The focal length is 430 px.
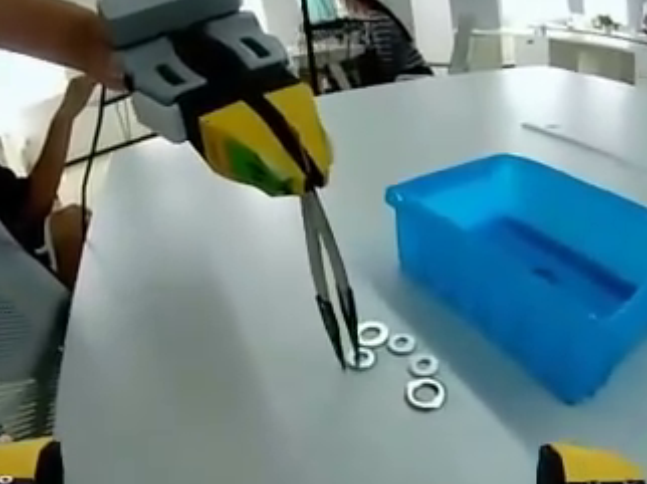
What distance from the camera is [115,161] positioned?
687 millimetres

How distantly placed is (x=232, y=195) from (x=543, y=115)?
0.475 metres

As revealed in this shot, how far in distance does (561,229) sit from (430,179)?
0.101 metres

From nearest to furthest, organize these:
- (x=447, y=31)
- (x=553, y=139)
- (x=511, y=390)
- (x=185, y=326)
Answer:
(x=511, y=390) → (x=185, y=326) → (x=553, y=139) → (x=447, y=31)

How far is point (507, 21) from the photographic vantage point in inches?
162.19

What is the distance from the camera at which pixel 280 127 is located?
16.4cm

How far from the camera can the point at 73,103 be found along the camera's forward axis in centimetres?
71.6

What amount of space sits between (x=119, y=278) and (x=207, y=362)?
0.145 meters

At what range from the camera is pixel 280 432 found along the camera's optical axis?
0.574 ft

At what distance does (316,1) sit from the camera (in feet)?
6.122

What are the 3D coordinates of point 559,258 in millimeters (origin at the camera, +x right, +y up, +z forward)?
(159, -9, 254)

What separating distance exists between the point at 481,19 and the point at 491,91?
3.857m

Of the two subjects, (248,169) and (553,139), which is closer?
(248,169)

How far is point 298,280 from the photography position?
281 mm

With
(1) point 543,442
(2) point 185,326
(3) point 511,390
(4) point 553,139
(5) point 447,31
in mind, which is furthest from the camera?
(5) point 447,31

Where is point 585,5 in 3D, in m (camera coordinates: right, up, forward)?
(3.646, 3.295, 4.363)

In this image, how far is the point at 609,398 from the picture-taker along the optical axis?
15.6cm

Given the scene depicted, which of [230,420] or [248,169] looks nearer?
[248,169]

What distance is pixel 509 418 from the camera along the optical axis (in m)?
0.162

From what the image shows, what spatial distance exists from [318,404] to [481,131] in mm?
449

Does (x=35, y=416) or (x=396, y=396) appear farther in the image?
(x=35, y=416)

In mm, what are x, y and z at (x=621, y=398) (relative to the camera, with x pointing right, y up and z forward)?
(141, -72, 153)

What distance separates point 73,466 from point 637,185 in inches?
19.68
